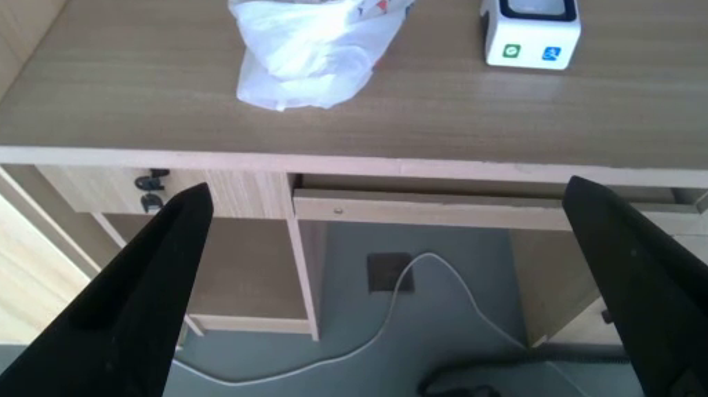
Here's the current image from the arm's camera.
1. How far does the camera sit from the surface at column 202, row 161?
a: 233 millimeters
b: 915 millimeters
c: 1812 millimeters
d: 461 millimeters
d
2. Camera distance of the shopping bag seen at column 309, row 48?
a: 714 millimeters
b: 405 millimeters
b
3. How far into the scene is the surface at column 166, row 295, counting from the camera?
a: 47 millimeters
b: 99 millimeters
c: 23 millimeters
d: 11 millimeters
b
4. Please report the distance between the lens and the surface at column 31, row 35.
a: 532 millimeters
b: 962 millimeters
a
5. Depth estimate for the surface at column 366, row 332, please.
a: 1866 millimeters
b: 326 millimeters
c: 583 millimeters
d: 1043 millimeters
d
